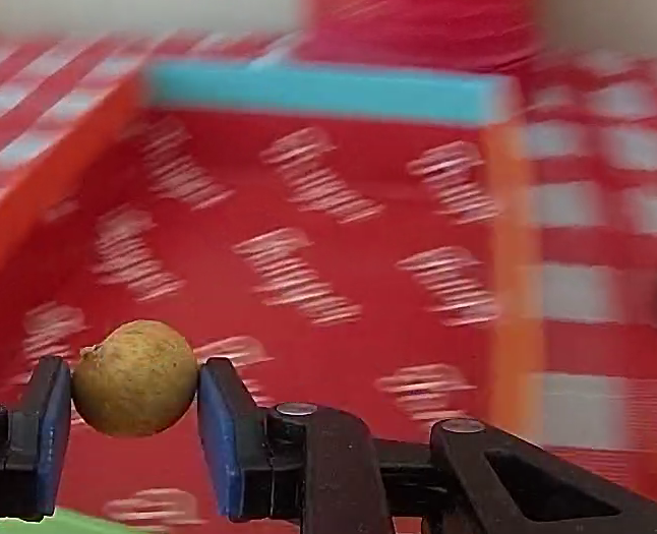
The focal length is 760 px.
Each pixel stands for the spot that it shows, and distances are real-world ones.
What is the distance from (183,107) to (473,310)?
0.17 metres

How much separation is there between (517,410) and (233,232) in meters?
0.18

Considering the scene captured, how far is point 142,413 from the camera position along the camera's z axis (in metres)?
0.12

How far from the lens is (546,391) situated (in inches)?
10.24

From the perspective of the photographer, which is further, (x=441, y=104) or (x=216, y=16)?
(x=216, y=16)

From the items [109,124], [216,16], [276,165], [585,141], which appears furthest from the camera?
[216,16]

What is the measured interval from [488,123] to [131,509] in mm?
213

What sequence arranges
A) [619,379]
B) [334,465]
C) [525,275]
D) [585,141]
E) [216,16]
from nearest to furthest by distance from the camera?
[334,465] < [525,275] < [619,379] < [585,141] < [216,16]

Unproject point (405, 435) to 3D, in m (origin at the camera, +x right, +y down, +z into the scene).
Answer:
(0.026, 0.054, 0.244)

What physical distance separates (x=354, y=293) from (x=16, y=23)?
1.501 feet

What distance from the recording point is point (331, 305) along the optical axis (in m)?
0.29

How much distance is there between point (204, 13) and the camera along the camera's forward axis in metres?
0.57

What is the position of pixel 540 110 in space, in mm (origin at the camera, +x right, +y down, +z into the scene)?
(129, -88, 434)

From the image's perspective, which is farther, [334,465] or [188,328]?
[188,328]

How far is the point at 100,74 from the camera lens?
1.616ft

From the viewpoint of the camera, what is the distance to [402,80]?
1.084ft

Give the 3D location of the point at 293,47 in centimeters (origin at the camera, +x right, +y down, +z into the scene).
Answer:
(-2.2, -15.3, 52.1)

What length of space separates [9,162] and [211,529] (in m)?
0.26

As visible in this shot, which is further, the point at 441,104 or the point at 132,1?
the point at 132,1

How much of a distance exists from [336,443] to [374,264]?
221 millimetres

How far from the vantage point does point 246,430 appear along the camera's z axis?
10.8 centimetres

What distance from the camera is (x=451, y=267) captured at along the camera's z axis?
1.035 ft

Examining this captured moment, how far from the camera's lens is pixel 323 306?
29.4 cm
